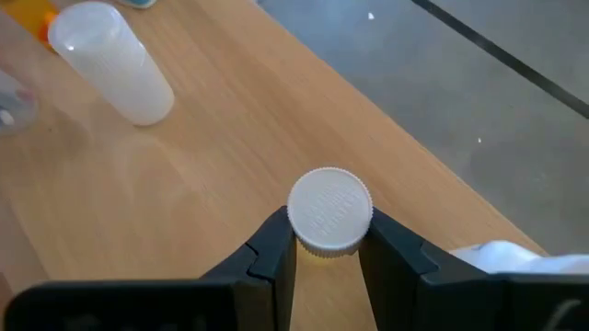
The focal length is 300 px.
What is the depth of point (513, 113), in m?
1.312
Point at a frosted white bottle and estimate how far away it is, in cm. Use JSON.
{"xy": [109, 62], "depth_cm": 13.6}
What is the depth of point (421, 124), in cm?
128.8
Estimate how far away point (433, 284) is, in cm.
5.6
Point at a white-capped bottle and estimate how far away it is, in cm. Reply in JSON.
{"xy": [329, 211], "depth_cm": 8.9}
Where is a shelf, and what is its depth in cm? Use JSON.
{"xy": [184, 211], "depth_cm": 16.0}
